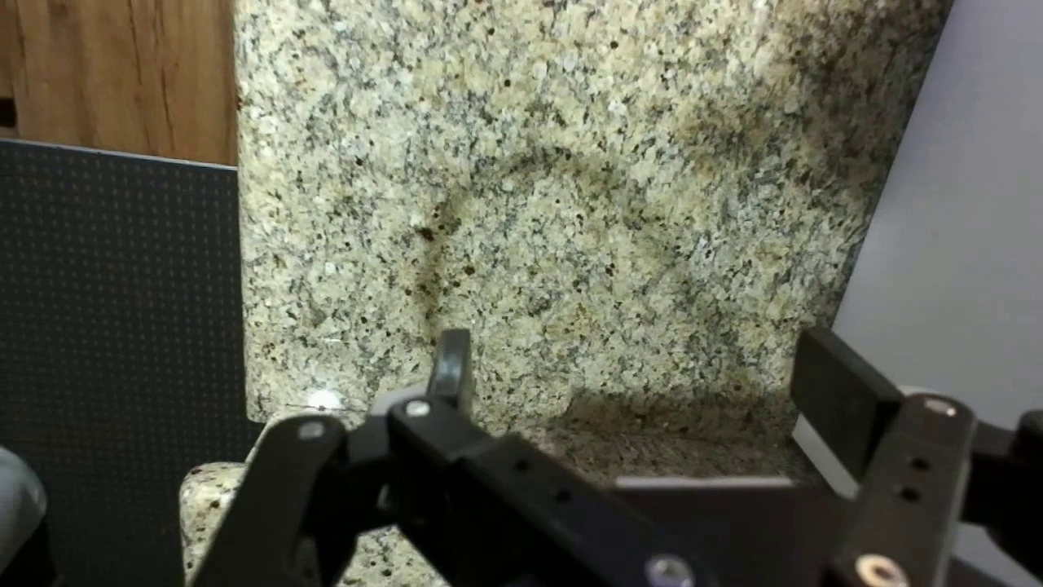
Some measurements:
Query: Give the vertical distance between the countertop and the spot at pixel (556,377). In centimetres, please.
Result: 0.0
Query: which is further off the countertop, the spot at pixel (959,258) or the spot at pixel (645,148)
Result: spot at pixel (959,258)
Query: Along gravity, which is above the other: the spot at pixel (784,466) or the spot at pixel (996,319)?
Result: spot at pixel (996,319)
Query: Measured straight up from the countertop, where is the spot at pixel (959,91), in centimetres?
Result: 3.9
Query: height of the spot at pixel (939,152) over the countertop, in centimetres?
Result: 4.2
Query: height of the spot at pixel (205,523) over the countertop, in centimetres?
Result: 11.5
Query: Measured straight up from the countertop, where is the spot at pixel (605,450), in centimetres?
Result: 2.6
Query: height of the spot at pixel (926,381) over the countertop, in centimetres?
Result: 10.9
